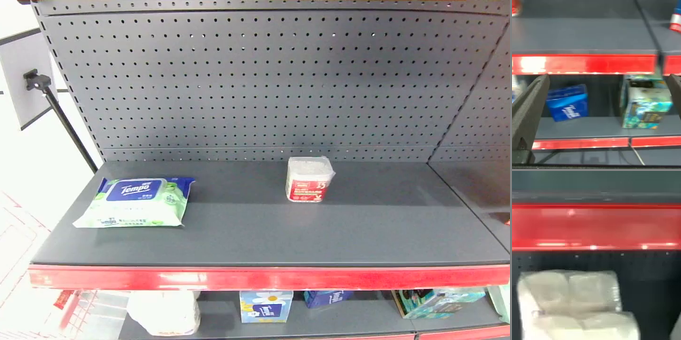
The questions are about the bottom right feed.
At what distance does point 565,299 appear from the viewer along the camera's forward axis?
0.552 metres

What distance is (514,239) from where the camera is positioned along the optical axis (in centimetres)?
28.2

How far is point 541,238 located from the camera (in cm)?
28.5

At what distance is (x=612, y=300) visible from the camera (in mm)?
557

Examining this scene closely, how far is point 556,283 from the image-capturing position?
569 mm

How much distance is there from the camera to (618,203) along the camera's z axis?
29.6 cm

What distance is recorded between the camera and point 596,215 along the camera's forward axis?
0.289m
